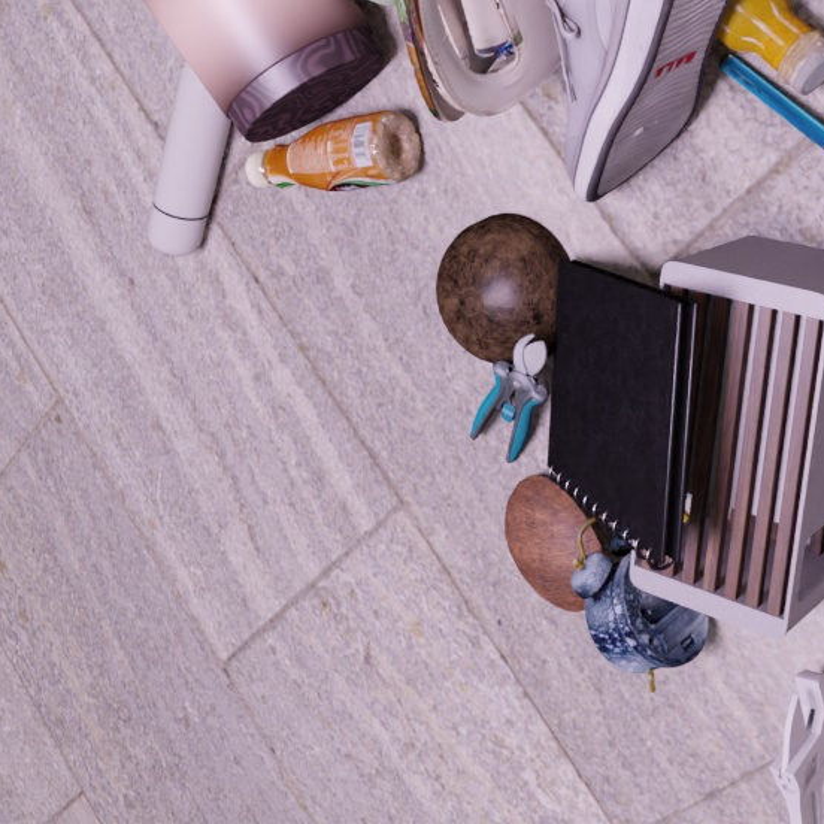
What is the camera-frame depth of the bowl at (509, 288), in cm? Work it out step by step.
Edge pixels: (499, 213), (499, 362)
Real size parallel to the image plane: about 11.5 cm
Apparent size = 362 - 213 = 149 px
Focal length: about 1370 px
Depth = focal length * real size / apparent size = 1370 * 11.5 / 149 = 105.7 cm
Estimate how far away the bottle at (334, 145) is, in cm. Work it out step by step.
Edge pixels: (244, 167), (422, 142)
Real size parallel to the image plane: about 14.9 cm
Apparent size = sqrt((422 - 244)^2 + (167 - 142)^2) = 180 px
Depth = focal length * real size / apparent size = 1370 * 14.9 / 180 = 113.4 cm
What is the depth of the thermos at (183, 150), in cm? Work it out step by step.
Edge pixels: (201, 82), (162, 253)
Real size parallel to the image plane: about 15.7 cm
Apparent size = sqrt((201 - 162)^2 + (253 - 82)^2) = 175 px
Depth = focal length * real size / apparent size = 1370 * 15.7 / 175 = 122.9 cm
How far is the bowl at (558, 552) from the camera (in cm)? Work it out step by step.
Edge pixels: (553, 479), (553, 605)
Real size parallel to the image plane: about 9.9 cm
Apparent size = 605 - 479 = 126 px
Depth = focal length * real size / apparent size = 1370 * 9.9 / 126 = 107.6 cm
